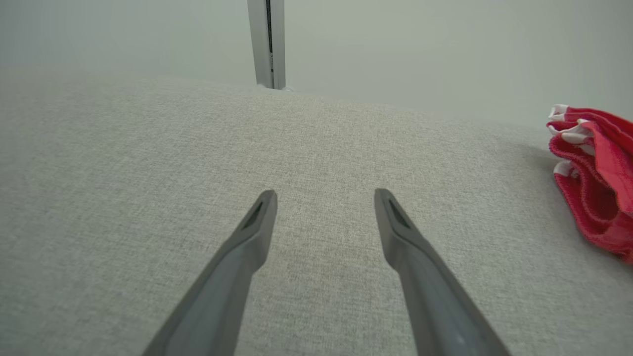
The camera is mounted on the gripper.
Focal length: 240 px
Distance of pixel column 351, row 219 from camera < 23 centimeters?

yes

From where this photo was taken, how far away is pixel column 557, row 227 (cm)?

It's 17.1 centimeters away.

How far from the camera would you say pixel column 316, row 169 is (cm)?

Depth: 19.5 centimeters.

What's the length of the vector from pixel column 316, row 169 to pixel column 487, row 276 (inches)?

The distance is about 5.2 inches.

